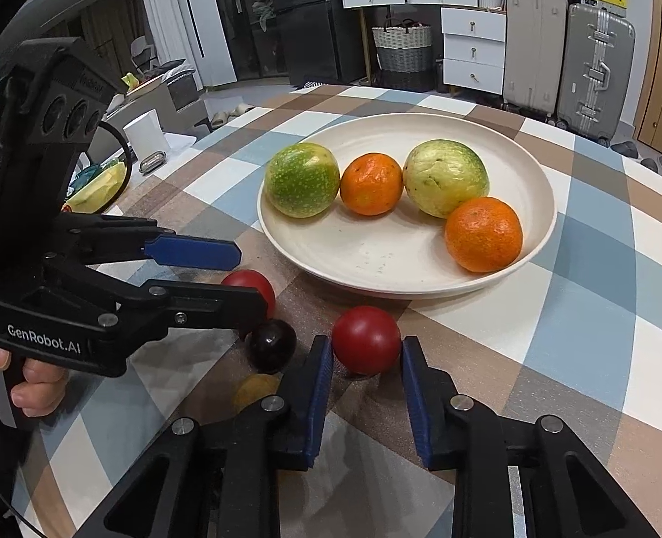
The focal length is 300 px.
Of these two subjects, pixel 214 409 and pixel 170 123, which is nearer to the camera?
pixel 214 409

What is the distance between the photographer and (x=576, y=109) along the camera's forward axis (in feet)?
3.077

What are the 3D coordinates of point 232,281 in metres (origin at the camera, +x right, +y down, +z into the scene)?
(-0.050, 0.006, 0.148)

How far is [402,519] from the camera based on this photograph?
3.39 inches

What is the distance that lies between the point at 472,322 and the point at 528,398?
48 mm

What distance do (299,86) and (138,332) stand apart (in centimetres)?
234.9

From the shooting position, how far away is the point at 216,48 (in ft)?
7.537

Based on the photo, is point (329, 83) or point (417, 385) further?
point (329, 83)

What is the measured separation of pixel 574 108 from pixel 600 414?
5.214 ft

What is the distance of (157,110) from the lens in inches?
39.69

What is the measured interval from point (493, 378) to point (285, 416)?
9.5cm

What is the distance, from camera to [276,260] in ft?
0.626

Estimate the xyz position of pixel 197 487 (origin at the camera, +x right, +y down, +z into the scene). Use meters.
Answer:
(-0.035, 0.053, 0.055)

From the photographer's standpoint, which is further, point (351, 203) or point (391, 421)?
point (351, 203)

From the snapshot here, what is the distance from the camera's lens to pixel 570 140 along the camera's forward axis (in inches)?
9.25

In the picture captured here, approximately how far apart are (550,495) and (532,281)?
130mm

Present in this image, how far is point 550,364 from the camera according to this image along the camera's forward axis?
0.111 m

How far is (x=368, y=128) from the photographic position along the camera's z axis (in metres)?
0.250

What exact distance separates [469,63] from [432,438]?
1747 millimetres

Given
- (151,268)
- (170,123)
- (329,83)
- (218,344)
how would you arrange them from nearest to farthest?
(218,344), (151,268), (170,123), (329,83)

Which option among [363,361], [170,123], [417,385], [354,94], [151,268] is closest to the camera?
[417,385]

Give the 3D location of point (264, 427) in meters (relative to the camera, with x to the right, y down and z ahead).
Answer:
(-0.018, 0.041, 0.070)

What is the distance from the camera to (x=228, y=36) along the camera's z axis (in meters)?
2.114
